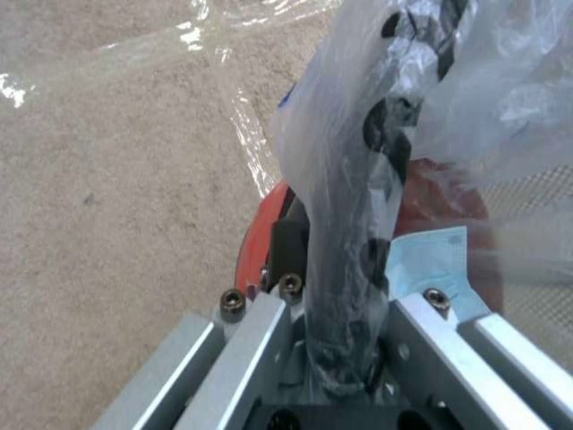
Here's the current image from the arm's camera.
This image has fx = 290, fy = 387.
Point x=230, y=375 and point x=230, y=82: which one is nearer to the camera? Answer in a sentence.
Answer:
Point x=230, y=375 is closer to the camera.
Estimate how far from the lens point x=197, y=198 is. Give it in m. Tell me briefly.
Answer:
About 0.413 m from the camera.
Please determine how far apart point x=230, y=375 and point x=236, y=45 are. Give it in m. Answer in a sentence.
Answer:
The distance is about 0.485 m.
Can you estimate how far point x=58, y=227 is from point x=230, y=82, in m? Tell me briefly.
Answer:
Roughly 0.279 m.
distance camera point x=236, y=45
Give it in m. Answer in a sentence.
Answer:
The camera is 0.485 m from point x=236, y=45.
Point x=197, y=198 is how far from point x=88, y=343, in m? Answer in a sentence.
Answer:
They're about 0.185 m apart.
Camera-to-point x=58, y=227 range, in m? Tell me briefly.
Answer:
Approximately 0.349 m.
